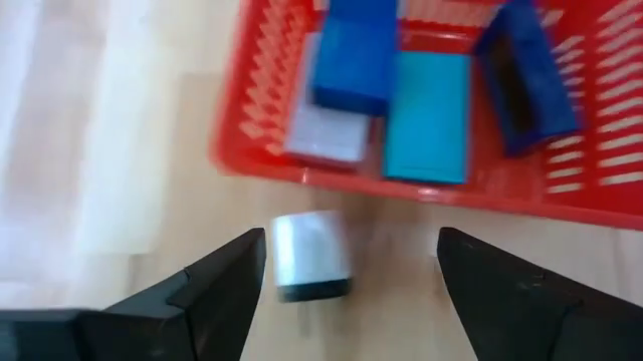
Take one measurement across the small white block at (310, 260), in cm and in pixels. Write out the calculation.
True span ≈ 3.3 cm
Edge pixels: (305, 213), (315, 299)
Apparent span = sqrt((315 - 305)^2 + (299 - 213)^2) = 87 px
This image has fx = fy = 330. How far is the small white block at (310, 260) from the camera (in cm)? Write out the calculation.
Depth = focal length * true span / apparent span = 330 * 3.3 / 87 = 12.5 cm
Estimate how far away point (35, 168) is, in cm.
16.6
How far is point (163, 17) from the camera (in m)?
0.179
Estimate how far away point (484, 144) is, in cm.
15.6
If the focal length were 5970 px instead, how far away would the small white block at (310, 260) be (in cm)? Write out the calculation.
Depth = focal length * true span / apparent span = 5970 * 3.3 / 87 = 226.4 cm
